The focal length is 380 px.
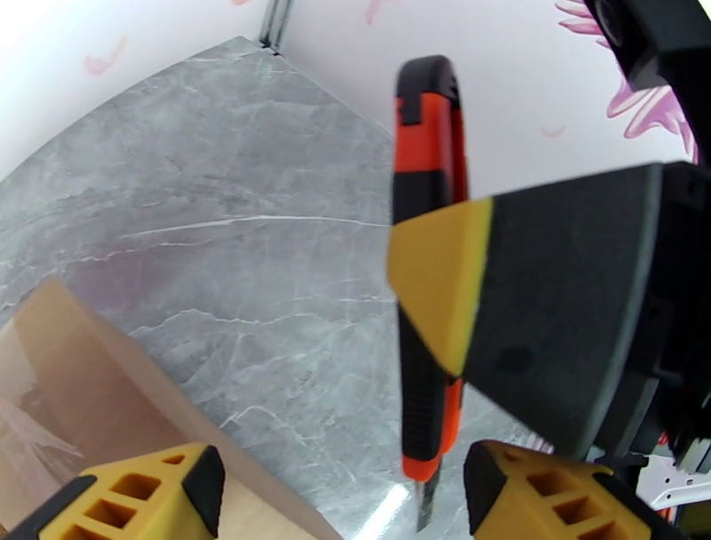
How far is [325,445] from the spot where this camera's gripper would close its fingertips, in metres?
0.250

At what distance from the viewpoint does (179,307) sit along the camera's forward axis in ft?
1.058

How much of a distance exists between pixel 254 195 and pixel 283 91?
193 millimetres

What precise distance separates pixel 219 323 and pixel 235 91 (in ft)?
1.056

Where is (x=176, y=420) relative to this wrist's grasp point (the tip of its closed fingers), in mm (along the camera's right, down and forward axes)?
(-81, 17, 59)

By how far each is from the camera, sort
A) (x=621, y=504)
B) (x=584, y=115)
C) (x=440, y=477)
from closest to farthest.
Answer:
(x=621, y=504), (x=440, y=477), (x=584, y=115)

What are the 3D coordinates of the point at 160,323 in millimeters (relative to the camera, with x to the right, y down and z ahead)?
(-172, 42, 311)

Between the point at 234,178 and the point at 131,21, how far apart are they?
263mm

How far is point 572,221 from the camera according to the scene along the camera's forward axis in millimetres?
55

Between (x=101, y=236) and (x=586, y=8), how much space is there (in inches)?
23.47

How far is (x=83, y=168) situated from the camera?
336 mm

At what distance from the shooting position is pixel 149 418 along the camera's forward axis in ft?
0.447

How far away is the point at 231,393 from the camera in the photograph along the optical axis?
30.9cm

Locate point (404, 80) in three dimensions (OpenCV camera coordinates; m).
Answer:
(0.017, -0.059, 0.099)

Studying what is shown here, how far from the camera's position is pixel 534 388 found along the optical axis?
0.203 feet

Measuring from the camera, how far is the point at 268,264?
36.9 centimetres

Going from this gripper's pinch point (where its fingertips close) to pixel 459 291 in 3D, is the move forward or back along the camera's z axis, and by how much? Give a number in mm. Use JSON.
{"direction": "back", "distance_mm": 21}

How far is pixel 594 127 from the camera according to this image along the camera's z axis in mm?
363

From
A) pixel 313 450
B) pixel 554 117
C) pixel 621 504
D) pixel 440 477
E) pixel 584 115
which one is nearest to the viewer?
pixel 621 504

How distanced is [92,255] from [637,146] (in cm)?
63.9

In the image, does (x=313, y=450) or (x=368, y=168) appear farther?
(x=368, y=168)

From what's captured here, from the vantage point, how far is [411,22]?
0.421 m

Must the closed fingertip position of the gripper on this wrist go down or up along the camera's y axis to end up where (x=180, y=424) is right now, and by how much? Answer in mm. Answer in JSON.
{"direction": "down", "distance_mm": 19}

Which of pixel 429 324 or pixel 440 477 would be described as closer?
pixel 429 324

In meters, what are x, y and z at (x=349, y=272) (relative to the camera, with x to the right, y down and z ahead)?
(0.002, -0.006, 0.395)

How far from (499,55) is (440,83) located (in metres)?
0.406

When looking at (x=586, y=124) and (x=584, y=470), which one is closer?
(x=584, y=470)
